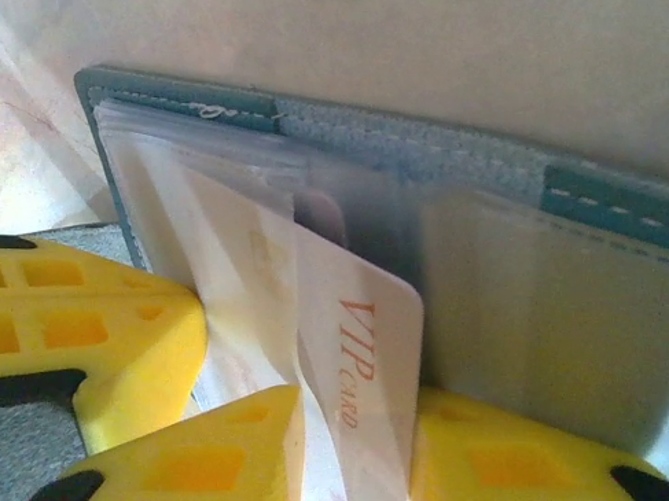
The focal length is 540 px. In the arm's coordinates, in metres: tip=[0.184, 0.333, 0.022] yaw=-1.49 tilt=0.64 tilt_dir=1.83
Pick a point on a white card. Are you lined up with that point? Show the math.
White card: pixel (357, 331)
Spot straight below the gripper: (352, 412)
Error right in the picture ≈ 0.004 m
Error up in the picture ≈ 0.024 m
Picture right, in the arm's axes = (cos(yaw), sin(yaw)) = (cos(-1.49), sin(-1.49)) = (0.081, -0.997)
Picture up, in the arm's axes = (-sin(yaw), cos(yaw)) = (0.997, 0.081)
Move = error right × picture right + error up × picture up = 0.004 × (0.081, -0.997) + 0.024 × (0.997, 0.081) = (0.024, -0.002) m
Target = tip + move = (0.184, 0.333) + (0.024, -0.002) = (0.208, 0.331) m
Distance to move = √(0.024² + (-0.002)²) = 0.024 m
Lined up (within 0.02 m)? 0.024 ≥ 0.02, so no
